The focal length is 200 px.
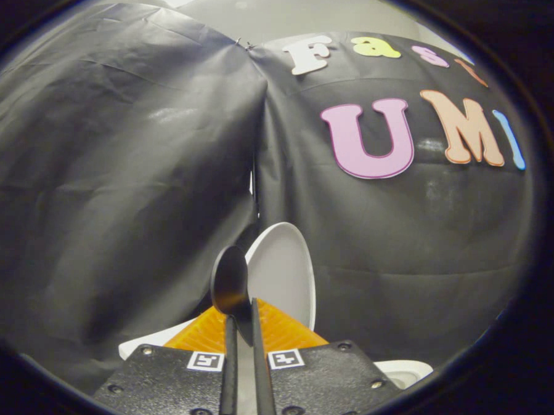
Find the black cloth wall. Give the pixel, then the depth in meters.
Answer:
(106, 169), 0.271 meters

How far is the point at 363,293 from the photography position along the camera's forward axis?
1.646 ft

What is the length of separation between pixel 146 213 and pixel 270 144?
49.0 centimetres

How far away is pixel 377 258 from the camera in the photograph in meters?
0.51

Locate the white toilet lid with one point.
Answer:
[286, 274]

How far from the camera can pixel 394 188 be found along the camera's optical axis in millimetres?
523

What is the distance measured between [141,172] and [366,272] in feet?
2.12

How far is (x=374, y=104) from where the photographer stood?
0.56 m

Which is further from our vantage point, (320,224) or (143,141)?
(320,224)

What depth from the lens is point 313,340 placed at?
3.16 inches

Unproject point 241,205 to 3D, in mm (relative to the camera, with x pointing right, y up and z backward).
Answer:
(-97, 5, -549)

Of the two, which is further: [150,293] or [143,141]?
[143,141]

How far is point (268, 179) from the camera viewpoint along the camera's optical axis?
0.62 m

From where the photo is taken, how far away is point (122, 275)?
0.845 feet

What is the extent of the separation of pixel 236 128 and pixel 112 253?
0.53m

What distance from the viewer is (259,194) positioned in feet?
1.99

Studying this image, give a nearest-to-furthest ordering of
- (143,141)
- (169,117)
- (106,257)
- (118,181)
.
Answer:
(106,257)
(118,181)
(143,141)
(169,117)

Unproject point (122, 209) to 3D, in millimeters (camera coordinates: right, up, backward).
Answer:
(-279, -4, -283)

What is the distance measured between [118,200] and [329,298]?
631 mm
